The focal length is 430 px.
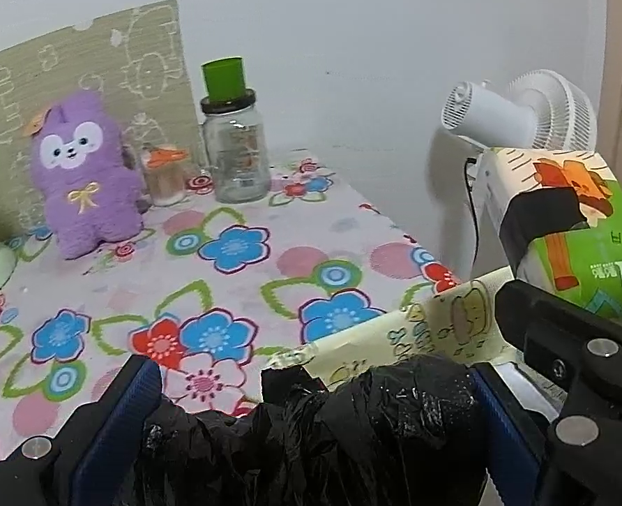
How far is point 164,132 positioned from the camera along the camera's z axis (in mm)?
614

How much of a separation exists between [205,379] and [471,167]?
1.918 feet

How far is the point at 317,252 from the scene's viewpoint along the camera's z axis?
461 mm

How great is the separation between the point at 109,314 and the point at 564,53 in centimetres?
109.1

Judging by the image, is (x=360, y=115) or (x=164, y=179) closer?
(x=164, y=179)

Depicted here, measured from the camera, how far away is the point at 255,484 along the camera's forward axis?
97 mm

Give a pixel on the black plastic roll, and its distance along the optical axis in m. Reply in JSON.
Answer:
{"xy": [304, 462], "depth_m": 0.096}

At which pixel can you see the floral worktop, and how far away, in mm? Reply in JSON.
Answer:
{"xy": [178, 289], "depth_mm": 431}

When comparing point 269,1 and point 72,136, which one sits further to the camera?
point 269,1

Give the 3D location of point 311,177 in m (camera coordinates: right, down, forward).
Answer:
(0.001, -0.108, 0.612)

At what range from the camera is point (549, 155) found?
0.437 ft

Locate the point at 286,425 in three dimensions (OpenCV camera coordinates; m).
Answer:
(-0.006, 0.044, 0.103)

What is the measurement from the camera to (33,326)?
0.398 meters

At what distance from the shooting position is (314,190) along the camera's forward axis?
0.575 meters

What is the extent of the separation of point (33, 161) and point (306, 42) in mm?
448

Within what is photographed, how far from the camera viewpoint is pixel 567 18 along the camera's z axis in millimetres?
792

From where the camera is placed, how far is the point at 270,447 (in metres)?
0.101

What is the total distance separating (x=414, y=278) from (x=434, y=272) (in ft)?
0.072

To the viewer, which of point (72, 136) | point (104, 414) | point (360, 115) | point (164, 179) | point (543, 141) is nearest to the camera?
point (104, 414)
